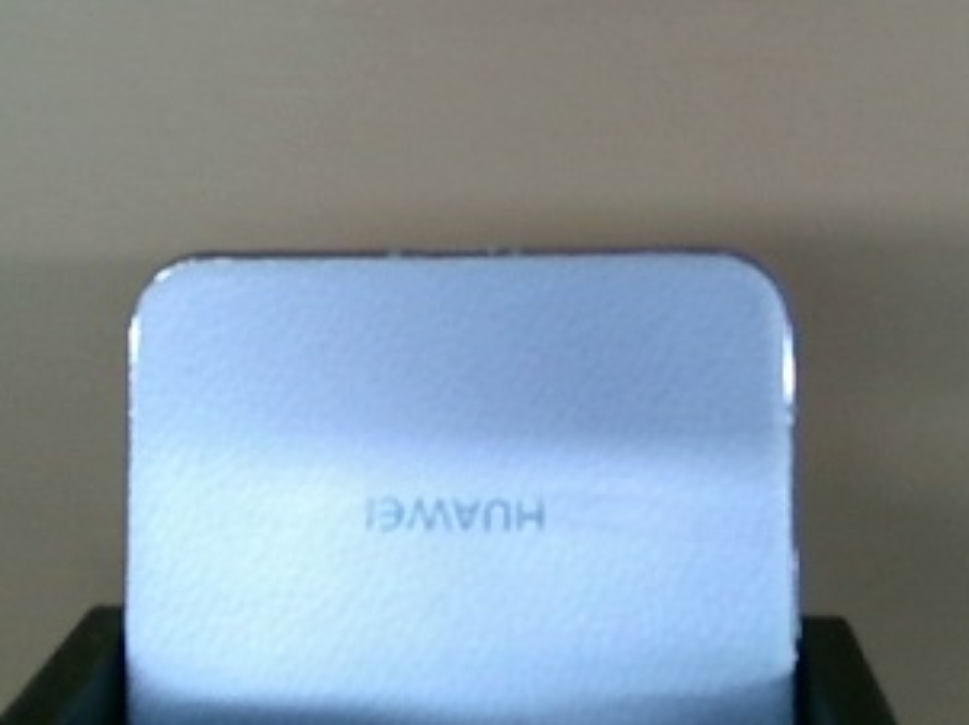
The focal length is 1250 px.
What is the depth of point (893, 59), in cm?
23.3
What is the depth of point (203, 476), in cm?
13.8
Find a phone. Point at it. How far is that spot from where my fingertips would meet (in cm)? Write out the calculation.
Where the fingertips would meet: at (481, 659), depth ≈ 16.4 cm
Phone: at (466, 556), depth ≈ 13.7 cm
Ahead = object depth - fingertip depth = 13.7 - 16.4 = -2.7 cm
Right of the fingertips ≈ 0.0 cm
Down from the fingertips ≈ -2.1 cm
Straight-line distance = √(ahead² + right² + down²) = √((-2.7)² + 0.0² + (-2.1)²) = 3.4 cm
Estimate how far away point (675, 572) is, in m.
0.14
